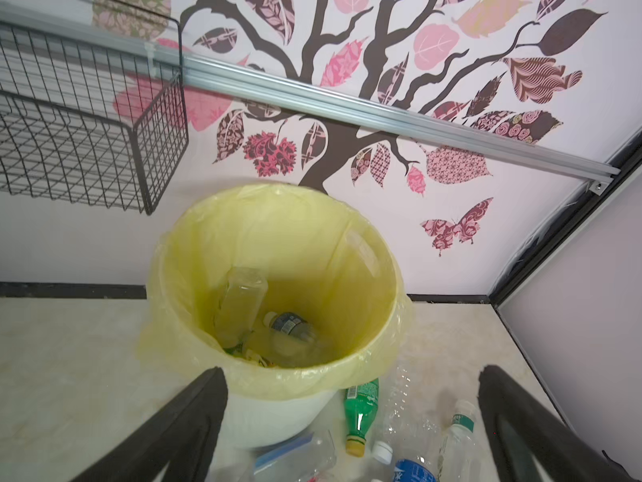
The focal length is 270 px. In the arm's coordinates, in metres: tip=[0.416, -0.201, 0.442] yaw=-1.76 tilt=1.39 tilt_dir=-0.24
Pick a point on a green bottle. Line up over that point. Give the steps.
Green bottle: pixel (362, 394)
Spot straight below the gripper: below the image
Error right in the image ≈ 0.135 m
Error up in the image ≈ 0.159 m
Image right, in the arm's axes = (cos(yaw), sin(yaw)) = (cos(-1.76), sin(-1.76)) = (-0.188, -0.982)
Image up, in the arm's axes = (-sin(yaw), cos(yaw)) = (0.982, -0.188)
Move = error right × image right + error up × image up = 0.135 × (-0.188, -0.982) + 0.159 × (0.982, -0.188) = (0.131, -0.162) m
Goal = tip + move = (0.416, -0.201) + (0.131, -0.162) = (0.547, -0.363) m
Length of the move = √(0.131² + (-0.162)²) = 0.208 m
Lined up to begin with (within 0.02 m)? 0.208 ≥ 0.02, so no
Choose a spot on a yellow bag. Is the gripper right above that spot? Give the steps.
Yellow bag: pixel (282, 229)
Spot straight below the gripper: below the image
Error right in the image ≈ -0.053 m
Error up in the image ≈ 0.308 m
Image right, in the arm's axes = (cos(yaw), sin(yaw)) = (cos(-1.76), sin(-1.76)) = (-0.188, -0.982)
Image up, in the arm's axes = (-sin(yaw), cos(yaw)) = (0.982, -0.188)
Move = error right × image right + error up × image up = -0.053 × (-0.188, -0.982) + 0.308 × (0.982, -0.188) = (0.312, -0.006) m
Goal = tip + move = (0.416, -0.201) + (0.312, -0.006) = (0.728, -0.207) m
Length of the move = √(0.312² + (-0.006)²) = 0.312 m
Lined up (within 0.02 m)? 0.312 ≥ 0.02, so no
